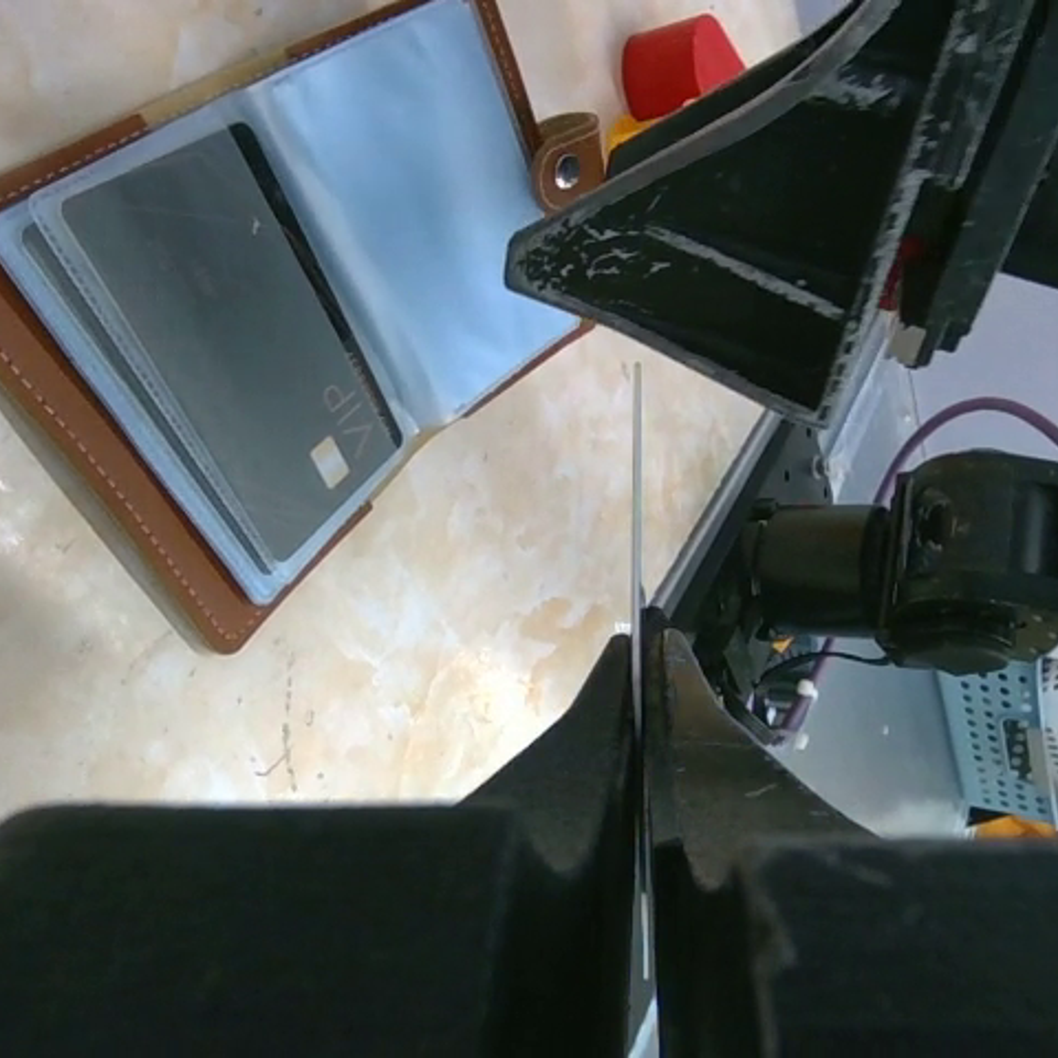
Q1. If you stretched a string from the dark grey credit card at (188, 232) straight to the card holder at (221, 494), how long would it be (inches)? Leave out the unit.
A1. 2.2

